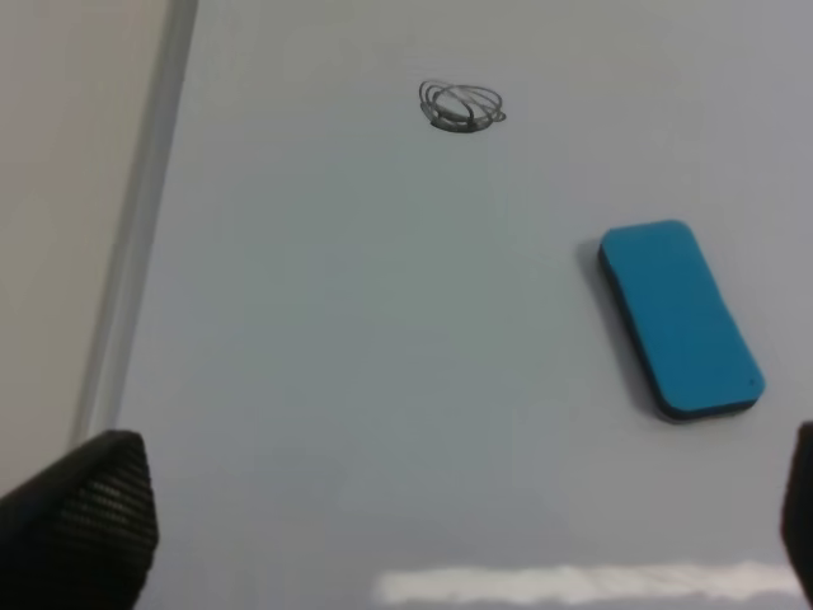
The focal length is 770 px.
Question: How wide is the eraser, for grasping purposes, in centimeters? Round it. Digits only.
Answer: 6

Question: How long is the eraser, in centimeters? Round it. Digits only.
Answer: 13

